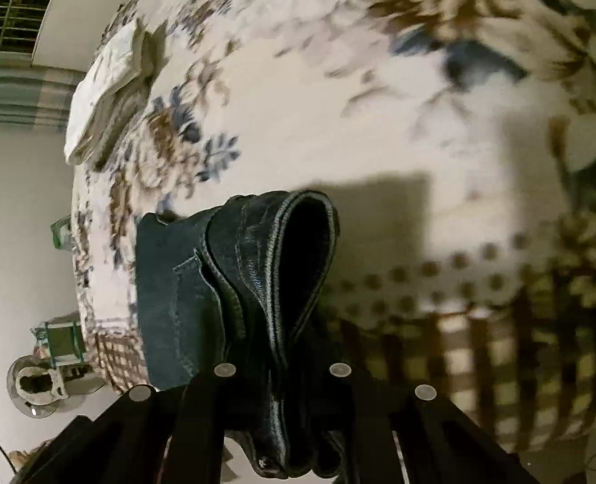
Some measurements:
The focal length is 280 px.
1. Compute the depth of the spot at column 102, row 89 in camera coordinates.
~392 millimeters
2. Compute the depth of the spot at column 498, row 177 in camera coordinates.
~139 millimeters
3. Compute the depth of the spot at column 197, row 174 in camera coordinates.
~310 millimeters
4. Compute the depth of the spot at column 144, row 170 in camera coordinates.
~412 millimeters
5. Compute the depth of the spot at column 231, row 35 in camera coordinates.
~282 millimeters
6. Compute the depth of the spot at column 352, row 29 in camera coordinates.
~188 millimeters
